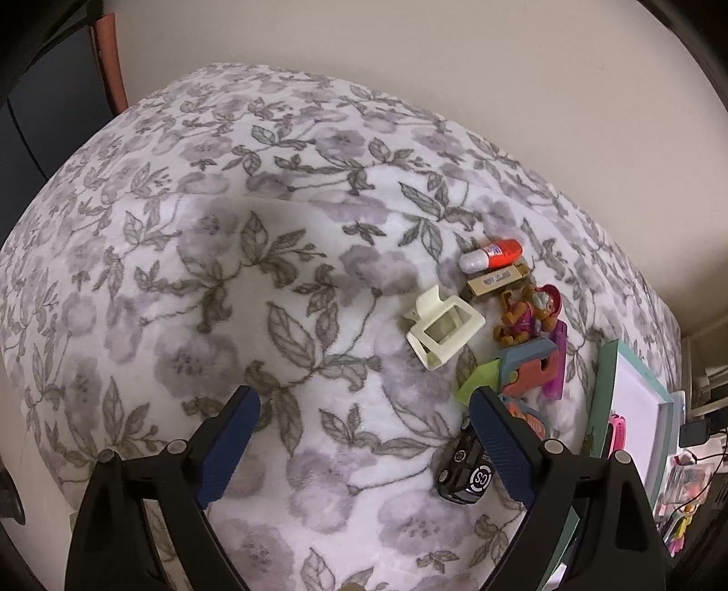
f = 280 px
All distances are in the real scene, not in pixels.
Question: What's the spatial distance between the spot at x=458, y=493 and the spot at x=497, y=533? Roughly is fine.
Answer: 0.08 m

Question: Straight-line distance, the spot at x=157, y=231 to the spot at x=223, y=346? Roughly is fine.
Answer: 0.14 m

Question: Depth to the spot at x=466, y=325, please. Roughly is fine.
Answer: 0.19 m

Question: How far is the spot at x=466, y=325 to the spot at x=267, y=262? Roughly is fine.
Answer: 0.16 m

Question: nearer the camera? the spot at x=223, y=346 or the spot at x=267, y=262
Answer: The spot at x=223, y=346

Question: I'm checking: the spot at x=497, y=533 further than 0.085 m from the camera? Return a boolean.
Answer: True

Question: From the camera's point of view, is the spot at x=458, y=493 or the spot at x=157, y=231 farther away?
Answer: The spot at x=157, y=231

